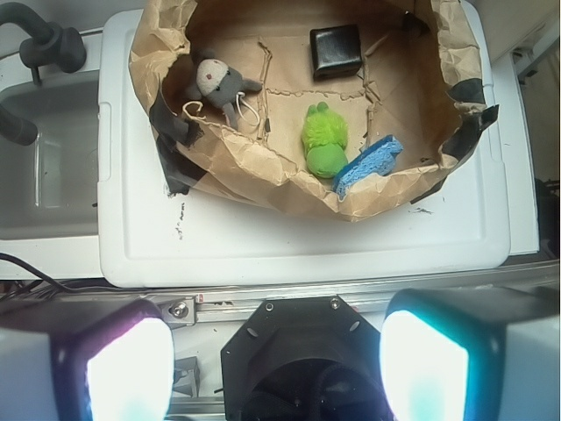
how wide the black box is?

5 cm

